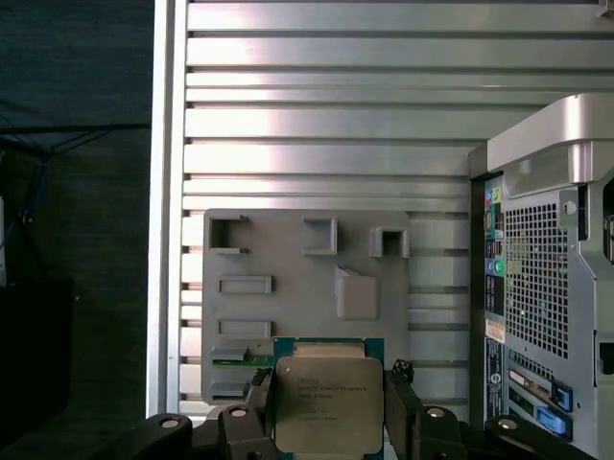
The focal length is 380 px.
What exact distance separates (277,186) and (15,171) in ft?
3.96

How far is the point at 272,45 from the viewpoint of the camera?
41.6 cm

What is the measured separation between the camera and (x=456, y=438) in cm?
9.7

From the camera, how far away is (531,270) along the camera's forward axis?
1.011 feet

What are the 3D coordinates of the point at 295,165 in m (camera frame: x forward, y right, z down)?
(0.413, -0.012, -0.076)

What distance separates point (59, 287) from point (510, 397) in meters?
1.29

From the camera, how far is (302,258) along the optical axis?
15.85 inches

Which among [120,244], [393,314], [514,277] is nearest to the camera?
[514,277]

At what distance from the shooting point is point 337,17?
415 millimetres

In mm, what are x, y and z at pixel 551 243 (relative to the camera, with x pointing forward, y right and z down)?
(280, 183, 6)

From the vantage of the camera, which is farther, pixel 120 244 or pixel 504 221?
pixel 120 244

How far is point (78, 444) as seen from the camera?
48.80 inches

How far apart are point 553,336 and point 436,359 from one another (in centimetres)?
14.8

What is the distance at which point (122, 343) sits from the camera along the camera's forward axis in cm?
124.0

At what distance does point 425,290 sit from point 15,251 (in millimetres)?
1391

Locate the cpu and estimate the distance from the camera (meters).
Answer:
(326, 413), 0.151 meters

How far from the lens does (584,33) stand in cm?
41.1

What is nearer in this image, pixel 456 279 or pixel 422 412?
pixel 422 412
